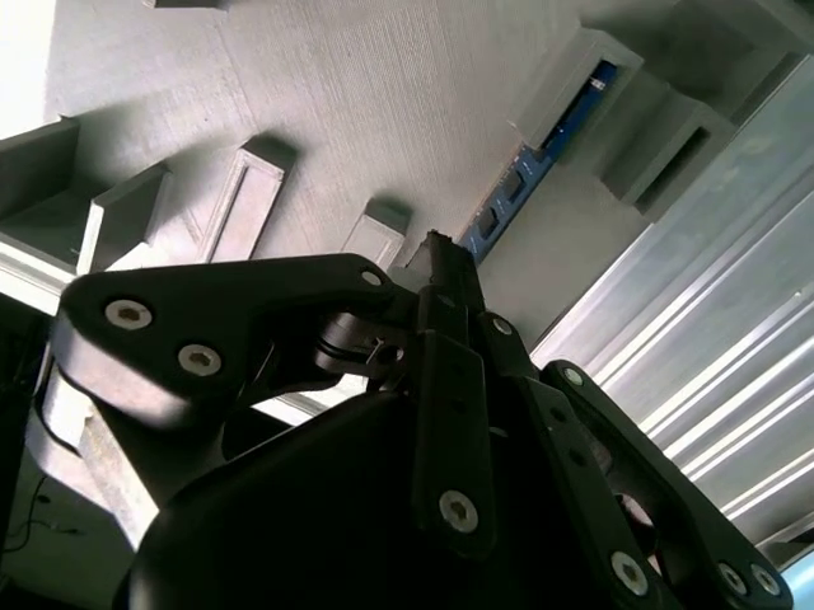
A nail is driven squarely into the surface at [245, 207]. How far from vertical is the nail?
3°

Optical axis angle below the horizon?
58°

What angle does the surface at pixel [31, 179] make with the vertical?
4°

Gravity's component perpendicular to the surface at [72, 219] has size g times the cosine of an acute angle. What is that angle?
83°

